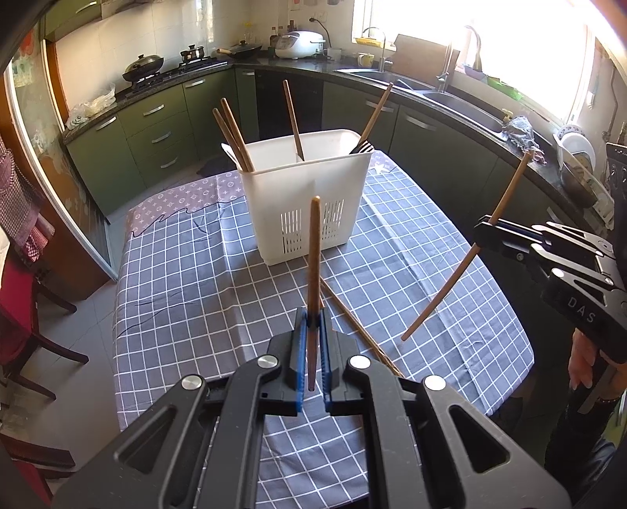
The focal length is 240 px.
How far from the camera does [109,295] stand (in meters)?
1.018

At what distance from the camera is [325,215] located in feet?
0.946

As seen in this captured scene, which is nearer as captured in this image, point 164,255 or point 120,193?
point 164,255

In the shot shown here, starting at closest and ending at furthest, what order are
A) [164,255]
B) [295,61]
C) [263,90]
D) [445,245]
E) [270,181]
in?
[270,181] → [164,255] → [445,245] → [295,61] → [263,90]

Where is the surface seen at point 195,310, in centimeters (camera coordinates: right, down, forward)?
(-15.4, 7.1, 28.9)

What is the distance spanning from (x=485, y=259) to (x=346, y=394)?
99.3cm

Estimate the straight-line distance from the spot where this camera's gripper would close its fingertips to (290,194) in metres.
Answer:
0.149

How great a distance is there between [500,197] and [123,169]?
80.71 inches

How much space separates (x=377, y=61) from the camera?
101.9cm

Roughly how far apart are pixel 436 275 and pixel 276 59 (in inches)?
65.04

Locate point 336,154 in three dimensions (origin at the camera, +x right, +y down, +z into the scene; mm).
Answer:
(31, -127, 280)

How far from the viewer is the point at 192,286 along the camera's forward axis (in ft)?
1.018

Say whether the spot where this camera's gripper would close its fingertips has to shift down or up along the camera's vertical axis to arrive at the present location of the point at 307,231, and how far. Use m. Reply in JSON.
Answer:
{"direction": "up", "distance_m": 0.067}

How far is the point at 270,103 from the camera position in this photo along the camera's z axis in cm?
125.7

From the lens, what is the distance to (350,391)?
0.072 metres

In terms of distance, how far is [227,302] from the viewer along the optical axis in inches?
11.71

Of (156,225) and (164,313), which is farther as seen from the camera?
(156,225)

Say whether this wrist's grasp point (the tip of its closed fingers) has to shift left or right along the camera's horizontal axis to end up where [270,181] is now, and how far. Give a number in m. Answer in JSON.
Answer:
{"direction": "left", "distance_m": 0.038}

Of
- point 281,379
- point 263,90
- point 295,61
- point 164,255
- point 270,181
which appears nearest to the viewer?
point 281,379

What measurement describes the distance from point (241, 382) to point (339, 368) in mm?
34

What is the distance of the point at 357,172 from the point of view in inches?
9.82

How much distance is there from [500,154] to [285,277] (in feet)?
2.466

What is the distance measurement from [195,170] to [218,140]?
296mm

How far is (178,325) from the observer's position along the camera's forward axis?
10.80 inches

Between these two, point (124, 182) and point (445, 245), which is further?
point (124, 182)

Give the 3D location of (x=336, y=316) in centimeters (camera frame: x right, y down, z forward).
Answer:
(3.2, 7.5, 29.3)

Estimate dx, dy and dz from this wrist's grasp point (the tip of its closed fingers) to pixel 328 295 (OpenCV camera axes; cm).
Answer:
(2.2, 1.6, 17.9)
